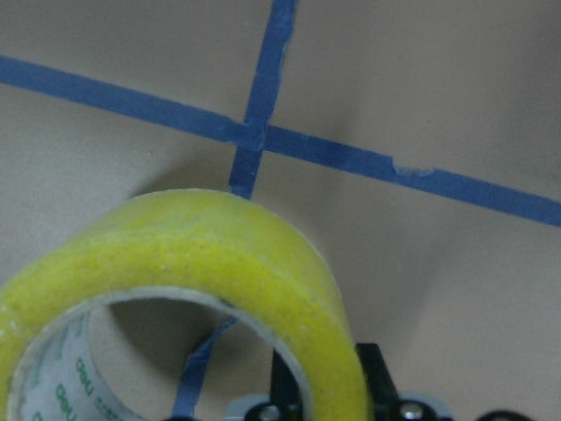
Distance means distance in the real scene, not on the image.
est. distance point 366,178 to point 437,308: 0.064 m
nearest to cam (point 344,51|point 437,308): point 344,51
range to point 353,295: 0.197 m
camera range to point 399,105: 0.176 m
point-to-point distance point 399,105–point 353,295: 0.078 m
real distance point 276,68 to point 344,51: 0.025 m
depth at point 366,178: 0.183 m
